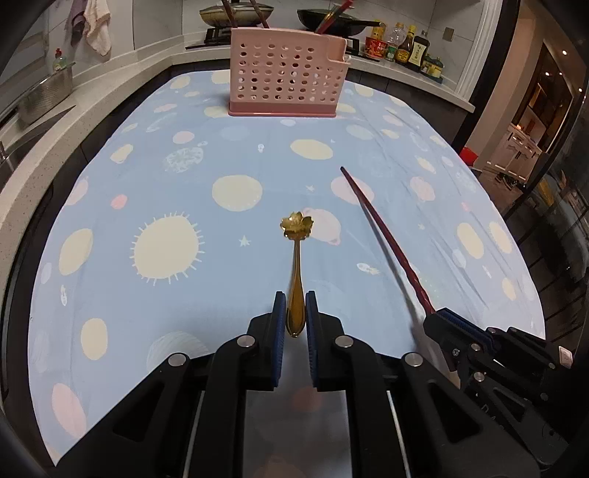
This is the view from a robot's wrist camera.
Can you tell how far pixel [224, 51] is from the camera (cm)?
50.9
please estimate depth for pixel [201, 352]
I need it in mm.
126
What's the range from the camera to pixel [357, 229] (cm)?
20.4
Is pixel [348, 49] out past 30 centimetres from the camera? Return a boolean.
True
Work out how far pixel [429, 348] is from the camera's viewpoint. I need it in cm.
14.4
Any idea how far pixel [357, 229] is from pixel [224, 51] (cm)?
71.8
